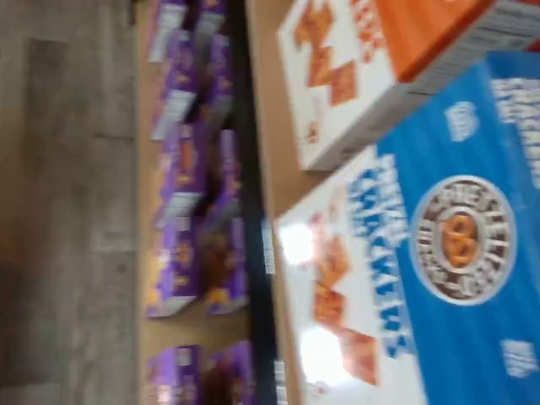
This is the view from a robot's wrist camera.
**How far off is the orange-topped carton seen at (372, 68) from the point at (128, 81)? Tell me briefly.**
It comes to 101.6 centimeters.

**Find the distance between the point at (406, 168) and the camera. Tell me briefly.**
About 26.1 centimeters.

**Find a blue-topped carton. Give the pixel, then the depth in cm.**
(440, 253), 23.8 centimeters

